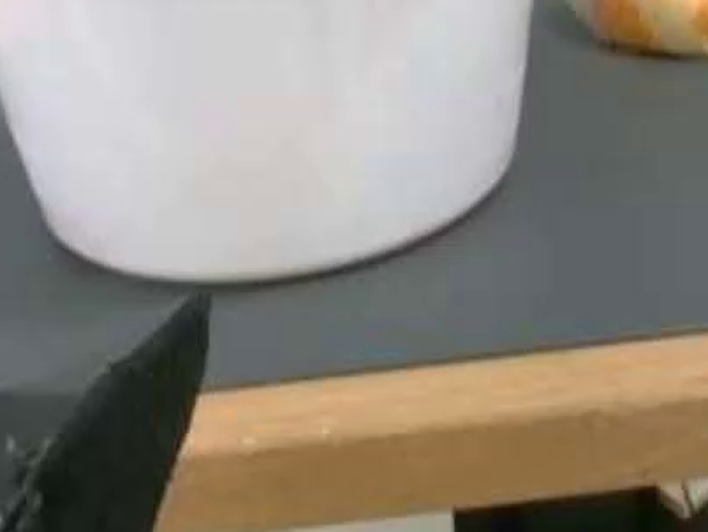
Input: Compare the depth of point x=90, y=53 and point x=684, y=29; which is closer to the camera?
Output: Of point x=90, y=53 and point x=684, y=29, the lower depth value goes to point x=90, y=53.
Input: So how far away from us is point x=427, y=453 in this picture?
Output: In this image, the depth of point x=427, y=453 is roughly 25.5 cm.
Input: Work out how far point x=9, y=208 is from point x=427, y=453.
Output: The distance of point x=9, y=208 from point x=427, y=453 is about 22.2 cm.
